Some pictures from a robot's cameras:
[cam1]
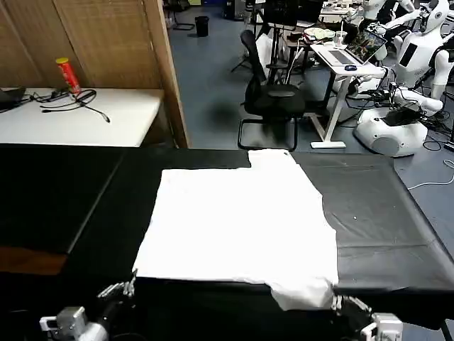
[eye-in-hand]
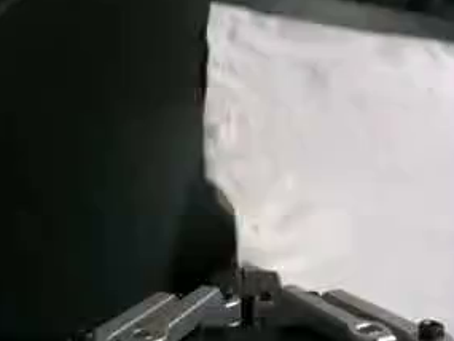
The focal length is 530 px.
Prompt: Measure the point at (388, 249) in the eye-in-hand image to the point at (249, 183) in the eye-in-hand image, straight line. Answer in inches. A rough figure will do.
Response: 4

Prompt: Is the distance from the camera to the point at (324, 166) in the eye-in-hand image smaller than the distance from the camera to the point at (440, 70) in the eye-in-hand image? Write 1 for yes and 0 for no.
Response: 1

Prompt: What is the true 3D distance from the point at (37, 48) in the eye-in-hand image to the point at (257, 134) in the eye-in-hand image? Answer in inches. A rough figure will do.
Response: 9

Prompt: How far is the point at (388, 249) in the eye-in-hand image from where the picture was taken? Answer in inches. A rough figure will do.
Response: 13

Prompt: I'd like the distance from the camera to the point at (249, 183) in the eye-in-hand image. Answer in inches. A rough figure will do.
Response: 14

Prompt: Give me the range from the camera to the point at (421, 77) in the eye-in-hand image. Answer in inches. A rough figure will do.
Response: 21

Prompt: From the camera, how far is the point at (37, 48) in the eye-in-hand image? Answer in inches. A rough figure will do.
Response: 19

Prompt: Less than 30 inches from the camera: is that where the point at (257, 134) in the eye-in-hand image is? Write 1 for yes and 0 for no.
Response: 1

